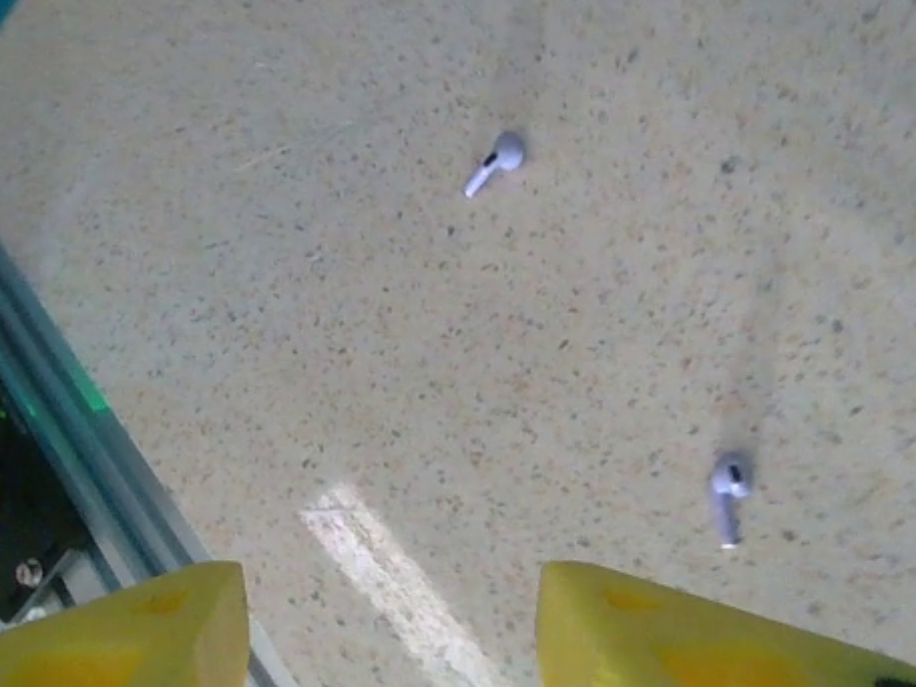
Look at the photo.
Q: how far is the whitish earbud at (507,153) away from the gripper tips
A. 0.547m
B. 0.268m
A: B.
